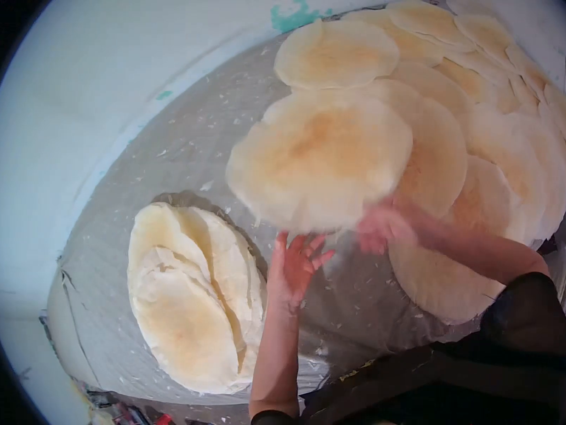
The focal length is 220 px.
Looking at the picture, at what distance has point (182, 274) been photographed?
469mm

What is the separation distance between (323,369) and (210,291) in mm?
302

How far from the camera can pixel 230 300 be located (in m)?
0.439

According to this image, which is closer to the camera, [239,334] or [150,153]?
[239,334]

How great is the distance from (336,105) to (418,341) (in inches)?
21.68

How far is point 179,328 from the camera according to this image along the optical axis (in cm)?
45.5

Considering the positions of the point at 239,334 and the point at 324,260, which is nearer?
the point at 324,260

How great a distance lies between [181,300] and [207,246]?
0.515 feet

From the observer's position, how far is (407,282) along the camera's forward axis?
364 mm

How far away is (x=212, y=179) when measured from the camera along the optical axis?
53.4cm

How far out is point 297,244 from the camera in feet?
1.224

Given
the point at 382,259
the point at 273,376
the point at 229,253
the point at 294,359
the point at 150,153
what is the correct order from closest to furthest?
the point at 273,376
the point at 294,359
the point at 382,259
the point at 229,253
the point at 150,153

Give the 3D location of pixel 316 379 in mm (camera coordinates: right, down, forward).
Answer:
(62, 371, 377)

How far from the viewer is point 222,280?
0.453m

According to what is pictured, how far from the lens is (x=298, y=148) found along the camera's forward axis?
1.353 ft

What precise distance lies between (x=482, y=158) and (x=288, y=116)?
47.1 centimetres

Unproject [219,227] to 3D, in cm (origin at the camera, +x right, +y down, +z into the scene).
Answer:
(-14.3, 3.3, 47.8)

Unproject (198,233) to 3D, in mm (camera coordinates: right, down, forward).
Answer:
(-205, 49, 494)

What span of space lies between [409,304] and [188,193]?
592 millimetres

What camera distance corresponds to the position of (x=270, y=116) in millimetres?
498

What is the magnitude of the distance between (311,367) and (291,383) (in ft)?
0.426

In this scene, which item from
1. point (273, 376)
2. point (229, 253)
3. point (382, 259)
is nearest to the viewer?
point (273, 376)

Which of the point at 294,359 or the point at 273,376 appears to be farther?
the point at 294,359
